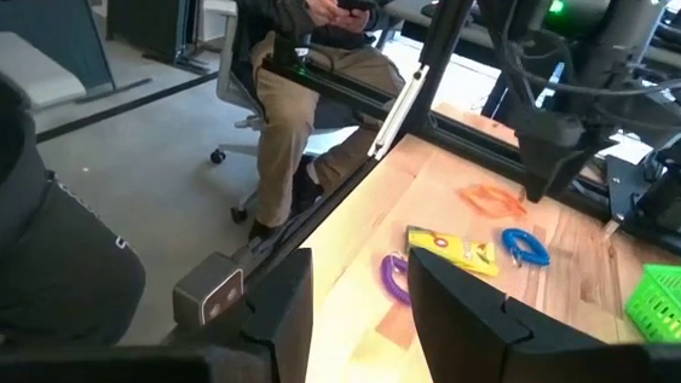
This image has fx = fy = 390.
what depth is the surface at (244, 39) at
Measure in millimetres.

About 1319 millimetres.

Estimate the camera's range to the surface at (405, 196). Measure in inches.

About 19.3 inches.

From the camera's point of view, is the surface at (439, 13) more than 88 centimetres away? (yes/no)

No.

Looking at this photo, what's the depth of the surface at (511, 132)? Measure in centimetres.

About 69.6 centimetres.

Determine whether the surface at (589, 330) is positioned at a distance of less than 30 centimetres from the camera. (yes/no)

No.

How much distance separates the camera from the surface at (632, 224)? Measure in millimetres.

About 521 millimetres.

